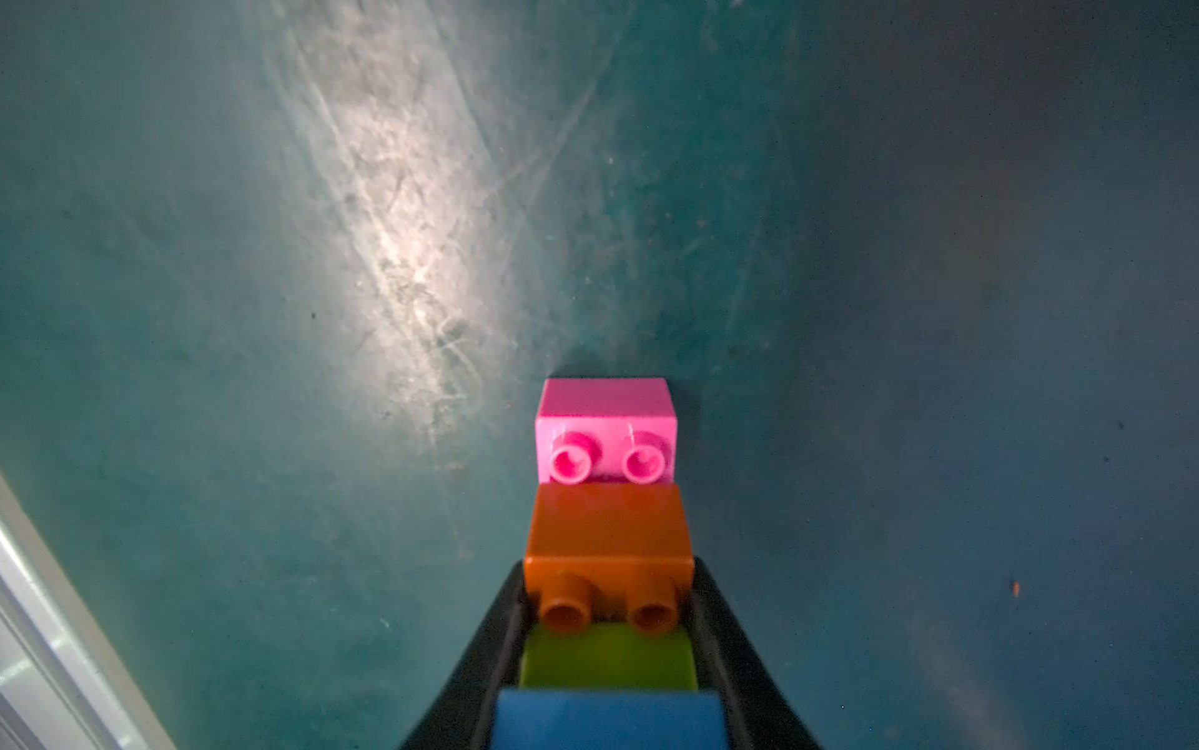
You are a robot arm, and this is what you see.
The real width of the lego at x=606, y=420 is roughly 0.031 meters.
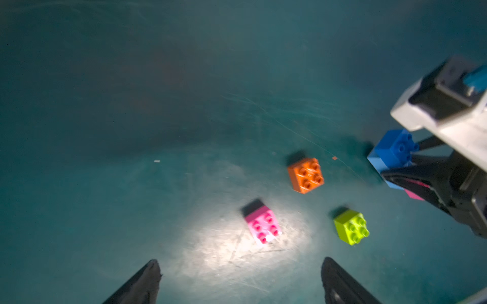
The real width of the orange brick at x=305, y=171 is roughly 0.037 meters.
